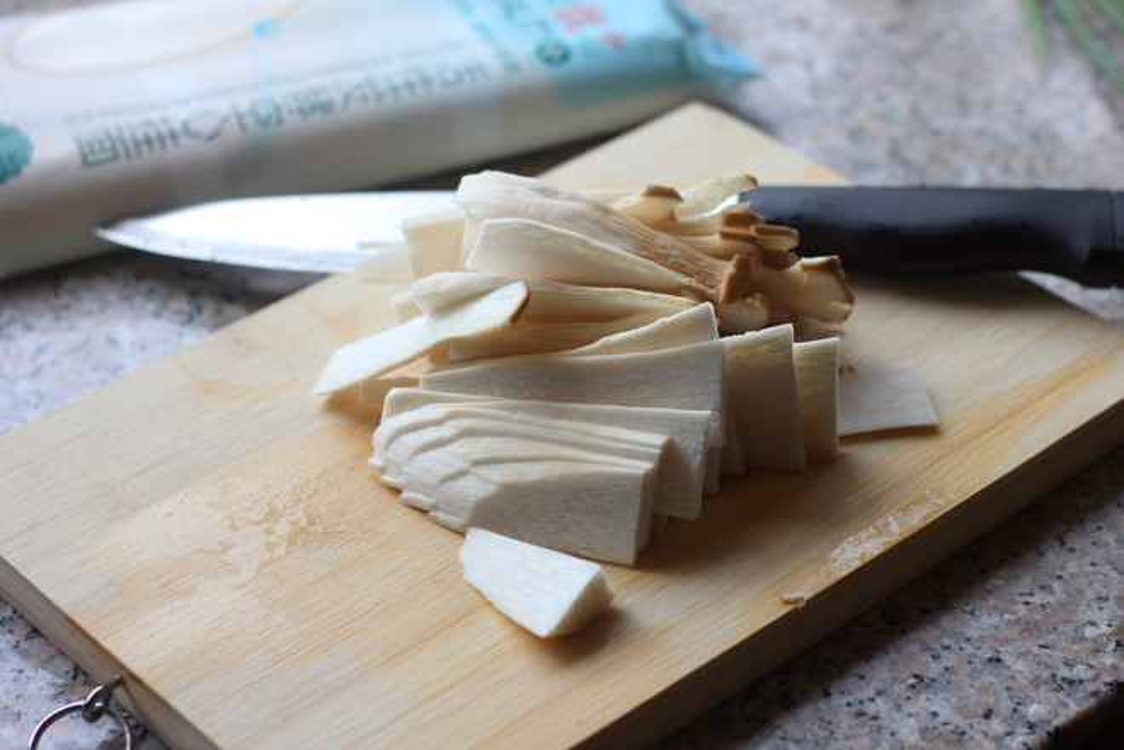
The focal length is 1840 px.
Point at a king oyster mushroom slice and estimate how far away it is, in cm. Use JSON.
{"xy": [620, 416], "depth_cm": 45.7}
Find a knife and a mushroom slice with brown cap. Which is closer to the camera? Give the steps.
Knife: at (813, 212), depth ≈ 53.1 cm
Mushroom slice with brown cap: at (605, 230), depth ≈ 48.2 cm
Comparison: 48.2 < 53.1
Answer: mushroom slice with brown cap
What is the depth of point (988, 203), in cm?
52.6
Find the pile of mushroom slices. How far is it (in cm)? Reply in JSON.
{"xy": [591, 372], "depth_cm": 46.2}
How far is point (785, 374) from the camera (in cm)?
46.1
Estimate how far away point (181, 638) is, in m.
0.441
